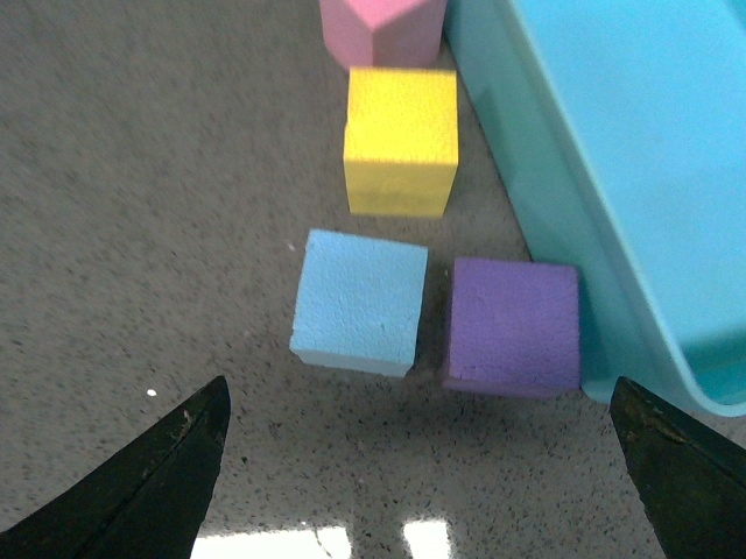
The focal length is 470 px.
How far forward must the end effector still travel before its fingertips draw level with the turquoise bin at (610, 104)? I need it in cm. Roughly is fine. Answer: 26 cm
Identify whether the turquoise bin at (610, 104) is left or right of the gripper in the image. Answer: Right
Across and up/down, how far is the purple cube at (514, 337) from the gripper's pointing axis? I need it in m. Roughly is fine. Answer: 0.05 m right, 0.05 m down
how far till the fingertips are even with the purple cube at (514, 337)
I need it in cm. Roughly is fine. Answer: 9 cm
